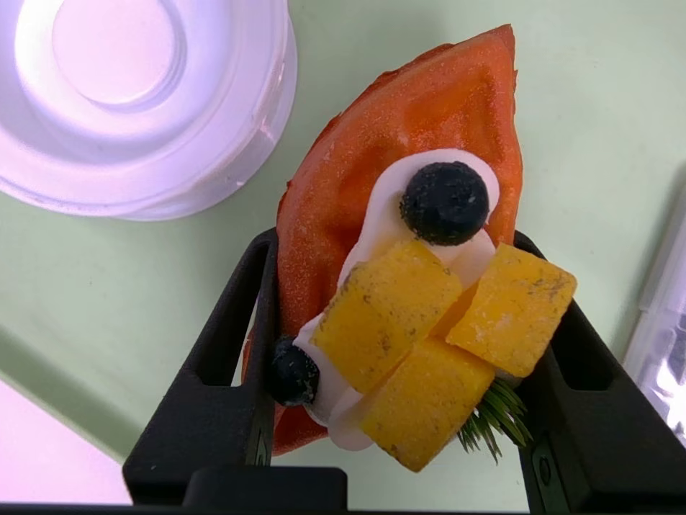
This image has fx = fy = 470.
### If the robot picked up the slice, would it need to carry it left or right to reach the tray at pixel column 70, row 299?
left

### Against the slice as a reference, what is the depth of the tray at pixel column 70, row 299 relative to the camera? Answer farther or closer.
farther

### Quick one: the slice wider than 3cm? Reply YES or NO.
NO

